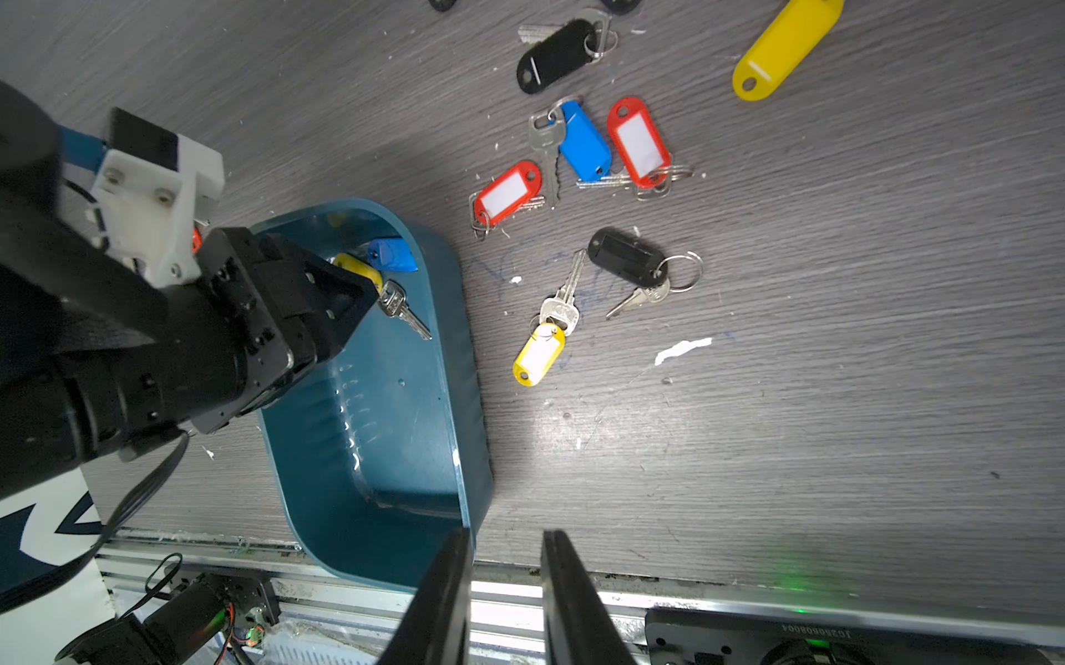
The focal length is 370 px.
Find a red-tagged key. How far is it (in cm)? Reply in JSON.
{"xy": [634, 132], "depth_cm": 21.0}
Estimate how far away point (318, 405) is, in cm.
31.3
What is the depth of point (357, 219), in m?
0.232
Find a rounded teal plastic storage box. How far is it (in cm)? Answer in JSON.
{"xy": [375, 437], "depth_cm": 32.8}
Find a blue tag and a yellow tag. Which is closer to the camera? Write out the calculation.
Blue tag: pixel (586, 148), depth ~ 22.0 cm
Yellow tag: pixel (752, 88), depth ~ 19.0 cm
Comparison: 19.0 < 22.0
Answer: yellow tag
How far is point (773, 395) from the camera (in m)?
0.215
